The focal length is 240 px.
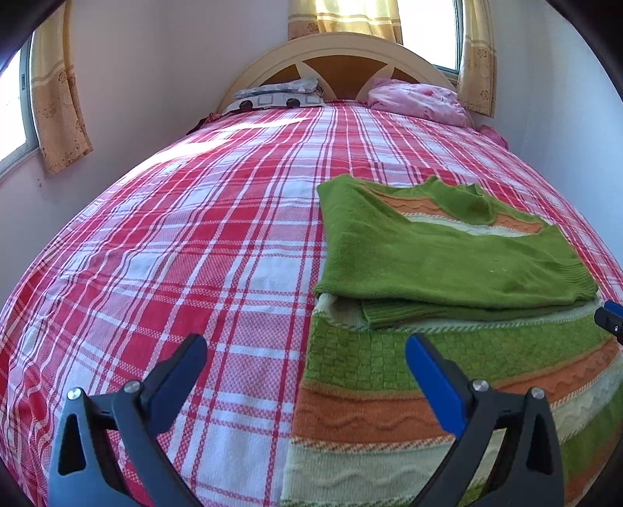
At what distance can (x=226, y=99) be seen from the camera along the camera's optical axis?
1.45 meters

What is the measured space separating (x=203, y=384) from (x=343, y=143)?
0.56 metres

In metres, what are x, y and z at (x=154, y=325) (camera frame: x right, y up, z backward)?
(-0.137, -0.061, -0.170)

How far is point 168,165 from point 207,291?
1.582ft

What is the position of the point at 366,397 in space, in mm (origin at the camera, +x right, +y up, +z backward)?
(34, -87, -124)

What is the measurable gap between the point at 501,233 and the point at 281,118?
910 mm

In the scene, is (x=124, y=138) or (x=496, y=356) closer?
(x=496, y=356)

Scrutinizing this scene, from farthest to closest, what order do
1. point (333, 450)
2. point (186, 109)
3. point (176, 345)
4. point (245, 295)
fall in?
point (186, 109) > point (245, 295) > point (176, 345) > point (333, 450)

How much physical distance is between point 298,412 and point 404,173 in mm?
395

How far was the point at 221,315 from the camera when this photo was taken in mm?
180

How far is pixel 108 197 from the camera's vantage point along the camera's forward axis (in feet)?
1.35

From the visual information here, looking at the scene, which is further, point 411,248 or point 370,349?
point 411,248

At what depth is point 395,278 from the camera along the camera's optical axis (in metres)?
0.18

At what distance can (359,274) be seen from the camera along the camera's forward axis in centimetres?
18.3

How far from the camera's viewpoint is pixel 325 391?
0.13 meters

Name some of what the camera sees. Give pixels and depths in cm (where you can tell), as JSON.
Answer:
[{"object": "red plaid bed cover", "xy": [194, 233], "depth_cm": 27.0}, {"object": "patterned pillow", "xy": [280, 94], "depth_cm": 117.0}, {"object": "green knit sweater", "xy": [448, 265], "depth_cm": 19.2}, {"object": "curved headboard", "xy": [334, 53]}]

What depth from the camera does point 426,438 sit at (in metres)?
0.10

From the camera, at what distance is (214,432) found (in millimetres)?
108
